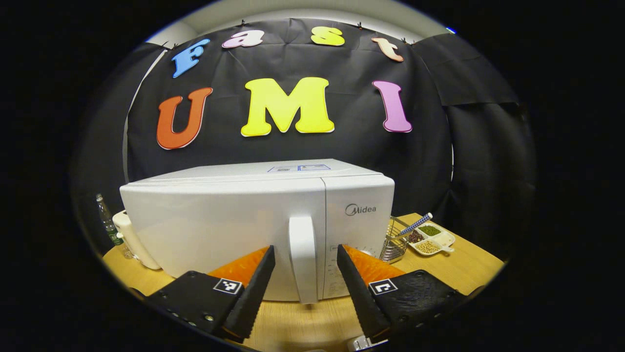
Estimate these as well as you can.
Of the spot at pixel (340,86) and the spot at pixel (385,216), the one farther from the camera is the spot at pixel (340,86).
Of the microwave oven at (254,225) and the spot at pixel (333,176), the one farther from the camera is the spot at pixel (333,176).
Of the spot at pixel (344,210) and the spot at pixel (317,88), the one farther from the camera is the spot at pixel (317,88).
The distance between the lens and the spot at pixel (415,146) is 0.567 metres.
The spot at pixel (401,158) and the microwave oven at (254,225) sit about 0.631 metres from each other.
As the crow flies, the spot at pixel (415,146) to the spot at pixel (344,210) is 0.640 metres.
